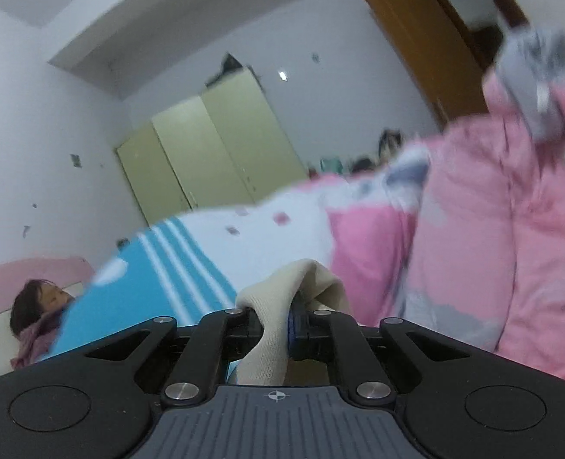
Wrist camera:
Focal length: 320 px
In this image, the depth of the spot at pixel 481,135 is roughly 0.456 m.
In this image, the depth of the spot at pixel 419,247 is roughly 0.393 m.
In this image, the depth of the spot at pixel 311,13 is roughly 2.026 m.
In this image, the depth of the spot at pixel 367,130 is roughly 2.117 m.
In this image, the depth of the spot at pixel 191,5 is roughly 1.962 m.
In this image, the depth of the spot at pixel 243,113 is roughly 1.824 m.
